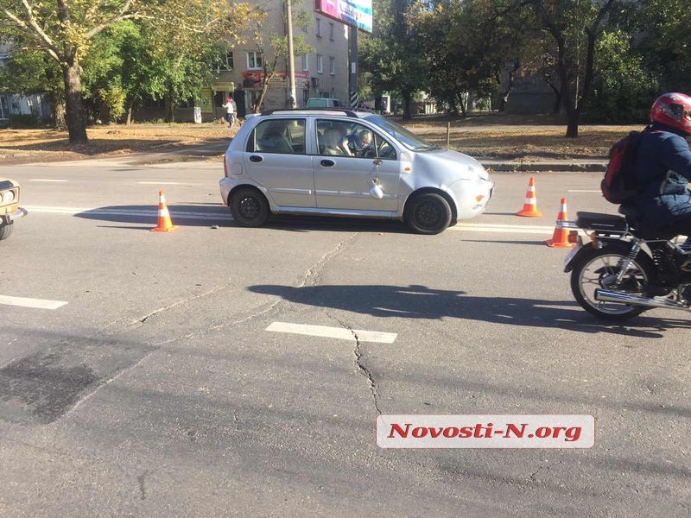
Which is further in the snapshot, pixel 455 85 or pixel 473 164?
pixel 455 85

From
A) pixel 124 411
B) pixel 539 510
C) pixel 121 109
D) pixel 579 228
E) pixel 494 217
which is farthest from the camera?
pixel 121 109

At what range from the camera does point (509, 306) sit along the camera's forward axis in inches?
212

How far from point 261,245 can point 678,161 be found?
5.16 meters

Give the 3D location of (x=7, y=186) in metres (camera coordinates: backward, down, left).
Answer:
(-7.77, -0.96, 4.51)

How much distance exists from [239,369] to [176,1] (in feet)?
72.0

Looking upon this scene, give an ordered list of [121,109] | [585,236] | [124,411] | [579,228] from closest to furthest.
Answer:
[124,411]
[579,228]
[585,236]
[121,109]

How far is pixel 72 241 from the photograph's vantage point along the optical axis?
8250mm

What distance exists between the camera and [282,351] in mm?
4480

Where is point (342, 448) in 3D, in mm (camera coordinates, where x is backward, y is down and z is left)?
(-3232, 1052, 17)

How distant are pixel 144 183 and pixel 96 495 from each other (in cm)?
1248

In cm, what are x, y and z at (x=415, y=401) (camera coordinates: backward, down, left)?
(-372, 91, -44)

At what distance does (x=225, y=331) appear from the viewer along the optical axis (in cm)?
491

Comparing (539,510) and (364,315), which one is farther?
(364,315)

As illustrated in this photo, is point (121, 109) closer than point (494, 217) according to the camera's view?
No

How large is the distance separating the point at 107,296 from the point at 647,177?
197 inches

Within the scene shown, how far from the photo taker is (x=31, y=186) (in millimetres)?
14148

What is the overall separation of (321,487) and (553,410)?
1.55 meters

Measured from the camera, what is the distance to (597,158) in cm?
1720

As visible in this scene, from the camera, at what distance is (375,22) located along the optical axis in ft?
193

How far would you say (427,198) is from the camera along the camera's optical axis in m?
8.23

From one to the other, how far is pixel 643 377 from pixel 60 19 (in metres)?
24.3

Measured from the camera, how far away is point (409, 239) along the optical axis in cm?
809
